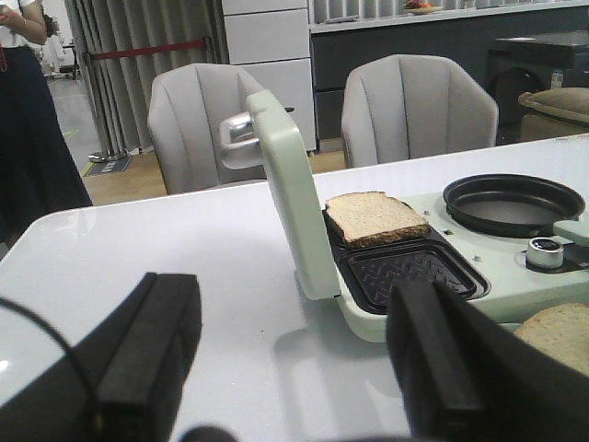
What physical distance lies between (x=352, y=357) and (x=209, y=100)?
4.760 feet

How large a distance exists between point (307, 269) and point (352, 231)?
18.4 cm

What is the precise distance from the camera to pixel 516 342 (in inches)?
3.26

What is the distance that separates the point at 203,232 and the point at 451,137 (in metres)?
0.974

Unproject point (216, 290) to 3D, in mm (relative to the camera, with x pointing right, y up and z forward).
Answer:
(-103, -118, 591)

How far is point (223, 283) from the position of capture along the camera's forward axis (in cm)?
60.5

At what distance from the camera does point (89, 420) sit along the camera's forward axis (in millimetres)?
66

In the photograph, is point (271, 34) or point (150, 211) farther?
point (271, 34)

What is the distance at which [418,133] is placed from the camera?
146.4 centimetres

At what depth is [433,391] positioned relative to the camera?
8.6 centimetres

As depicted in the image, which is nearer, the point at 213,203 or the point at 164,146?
the point at 213,203

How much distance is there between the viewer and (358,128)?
137.1cm

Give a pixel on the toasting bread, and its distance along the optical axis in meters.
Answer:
(373, 220), 0.577 meters

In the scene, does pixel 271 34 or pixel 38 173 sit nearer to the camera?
pixel 38 173

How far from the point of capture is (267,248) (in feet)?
2.245

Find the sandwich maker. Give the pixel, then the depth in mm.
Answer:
(386, 276), 491 mm

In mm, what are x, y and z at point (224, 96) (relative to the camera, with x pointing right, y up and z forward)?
(-275, 402, 1744)

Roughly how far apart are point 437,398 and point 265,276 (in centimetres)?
53.7

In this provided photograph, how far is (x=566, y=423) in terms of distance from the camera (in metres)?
0.065
